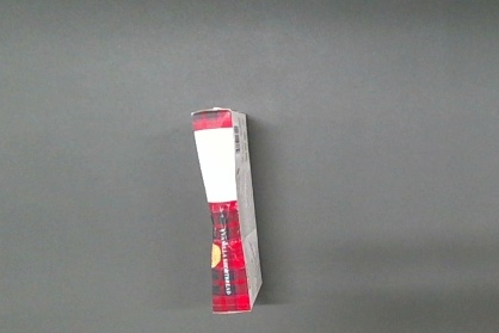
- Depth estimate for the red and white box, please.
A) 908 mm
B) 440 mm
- B
